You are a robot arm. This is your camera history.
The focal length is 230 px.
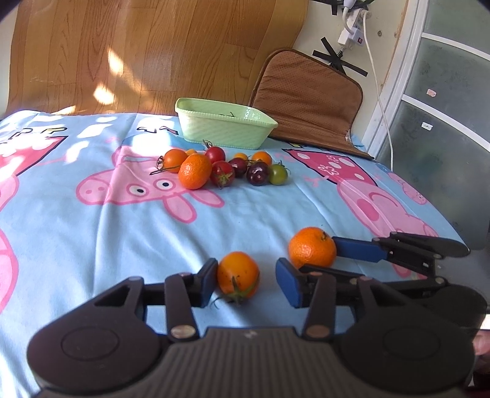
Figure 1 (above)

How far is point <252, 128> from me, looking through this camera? 13.6 in.
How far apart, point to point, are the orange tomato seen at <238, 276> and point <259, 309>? 1.3 in.
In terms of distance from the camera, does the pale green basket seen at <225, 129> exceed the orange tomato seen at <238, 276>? Yes.
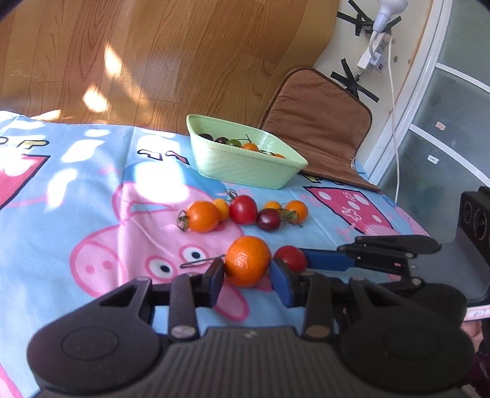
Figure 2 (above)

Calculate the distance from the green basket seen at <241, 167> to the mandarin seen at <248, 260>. 6.5 in.
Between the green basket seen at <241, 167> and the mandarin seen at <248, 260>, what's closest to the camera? The mandarin.
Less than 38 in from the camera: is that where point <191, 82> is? Yes.
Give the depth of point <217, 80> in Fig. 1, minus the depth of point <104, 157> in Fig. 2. 10.1 in.
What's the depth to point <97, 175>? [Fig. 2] 8.2 in.
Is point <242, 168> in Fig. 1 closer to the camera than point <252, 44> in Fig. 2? Yes.
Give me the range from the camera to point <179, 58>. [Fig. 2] 13.9 in.
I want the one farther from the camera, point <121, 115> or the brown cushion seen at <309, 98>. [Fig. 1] The brown cushion seen at <309, 98>.
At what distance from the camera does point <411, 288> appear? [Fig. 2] 4.7 in.
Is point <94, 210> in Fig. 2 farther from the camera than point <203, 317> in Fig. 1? Yes.
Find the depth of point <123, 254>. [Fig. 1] 6.0 in.
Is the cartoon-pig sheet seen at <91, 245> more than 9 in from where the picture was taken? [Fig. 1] No.
